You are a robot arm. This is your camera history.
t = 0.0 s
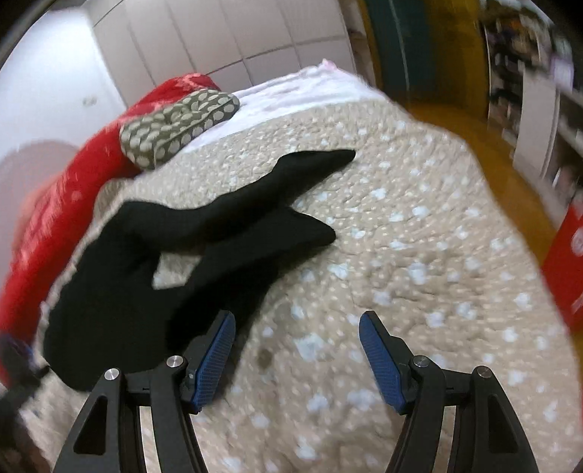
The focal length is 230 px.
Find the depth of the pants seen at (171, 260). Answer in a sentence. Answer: The pants seen at (171, 260) sit 24.9 cm from the camera.
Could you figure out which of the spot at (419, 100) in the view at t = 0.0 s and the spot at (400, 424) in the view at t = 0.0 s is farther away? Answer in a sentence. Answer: Comparing the spot at (419, 100) in the view at t = 0.0 s with the spot at (400, 424) in the view at t = 0.0 s, the object at greater depth is the spot at (419, 100) in the view at t = 0.0 s.
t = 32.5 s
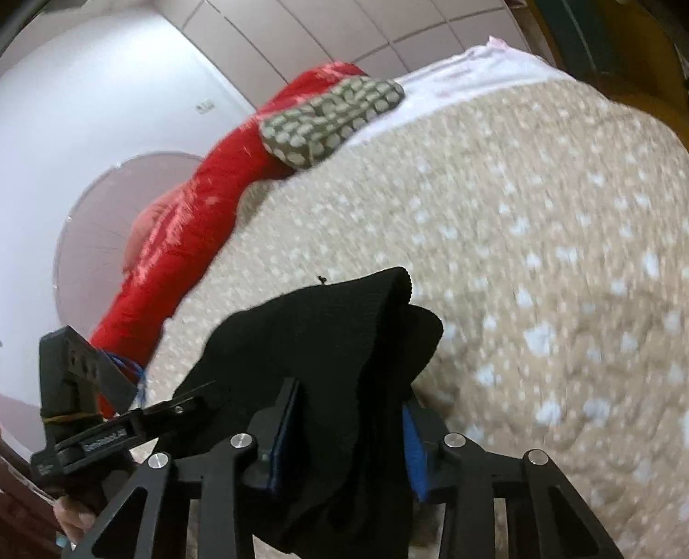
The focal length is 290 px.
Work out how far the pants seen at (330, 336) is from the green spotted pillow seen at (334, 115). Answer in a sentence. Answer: The segment joining the pants seen at (330, 336) and the green spotted pillow seen at (334, 115) has a length of 69.4 cm.
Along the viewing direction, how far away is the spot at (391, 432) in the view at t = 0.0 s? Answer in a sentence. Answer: Judging by eye, the spot at (391, 432) in the view at t = 0.0 s is 8.6 cm from the camera.
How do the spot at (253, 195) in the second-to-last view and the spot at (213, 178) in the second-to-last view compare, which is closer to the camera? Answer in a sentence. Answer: Depth-wise, of the spot at (253, 195) in the second-to-last view and the spot at (213, 178) in the second-to-last view, the nearer is the spot at (253, 195) in the second-to-last view.
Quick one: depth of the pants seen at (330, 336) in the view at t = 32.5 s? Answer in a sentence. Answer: From where the picture was taken, the pants seen at (330, 336) in the view at t = 32.5 s is about 12.8 cm away.
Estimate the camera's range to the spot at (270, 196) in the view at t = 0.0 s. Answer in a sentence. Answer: From where the picture was taken, the spot at (270, 196) in the view at t = 0.0 s is about 22.8 cm away.
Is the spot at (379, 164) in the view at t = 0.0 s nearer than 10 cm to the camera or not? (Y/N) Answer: N
